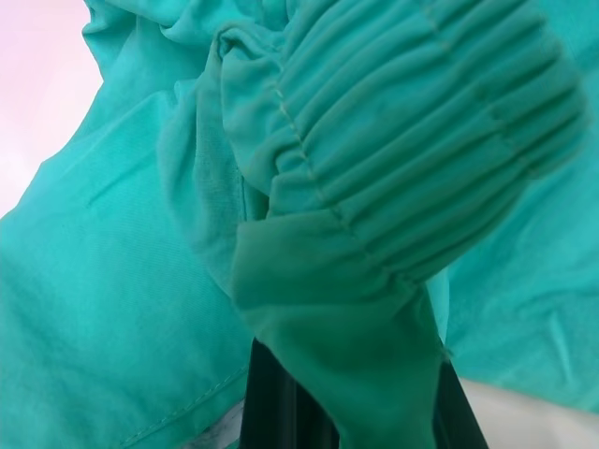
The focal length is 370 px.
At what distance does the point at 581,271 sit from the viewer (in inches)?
4.64

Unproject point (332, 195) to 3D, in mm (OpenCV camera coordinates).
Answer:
(6, -5, 62)

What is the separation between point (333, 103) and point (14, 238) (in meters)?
0.10

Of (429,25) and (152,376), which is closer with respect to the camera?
(429,25)

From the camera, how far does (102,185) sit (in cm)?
11.1

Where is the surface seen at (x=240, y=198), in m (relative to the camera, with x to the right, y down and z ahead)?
(-0.013, -0.006, 0.081)

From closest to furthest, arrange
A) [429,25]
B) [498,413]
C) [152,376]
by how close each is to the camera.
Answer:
[429,25] < [152,376] < [498,413]

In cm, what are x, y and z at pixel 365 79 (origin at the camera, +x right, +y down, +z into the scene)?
(1.1, -2.5, 6.2)

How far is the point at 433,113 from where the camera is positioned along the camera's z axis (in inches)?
2.40

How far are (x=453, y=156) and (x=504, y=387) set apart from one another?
4.31 inches

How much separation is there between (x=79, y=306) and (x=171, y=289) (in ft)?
0.09

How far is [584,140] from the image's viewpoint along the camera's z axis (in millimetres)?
70

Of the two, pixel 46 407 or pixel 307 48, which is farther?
pixel 46 407

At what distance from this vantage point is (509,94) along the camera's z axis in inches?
2.48

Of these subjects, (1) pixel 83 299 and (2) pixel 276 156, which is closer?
(2) pixel 276 156

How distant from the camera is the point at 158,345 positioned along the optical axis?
3.78 inches

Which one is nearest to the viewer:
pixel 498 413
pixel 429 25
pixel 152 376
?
pixel 429 25

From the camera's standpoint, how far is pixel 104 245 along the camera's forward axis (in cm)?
10.5

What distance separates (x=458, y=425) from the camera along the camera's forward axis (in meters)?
0.06

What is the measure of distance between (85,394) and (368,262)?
0.09 meters

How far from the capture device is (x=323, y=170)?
0.207ft

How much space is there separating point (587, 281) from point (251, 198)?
0.11 meters

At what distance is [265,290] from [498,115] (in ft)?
0.16
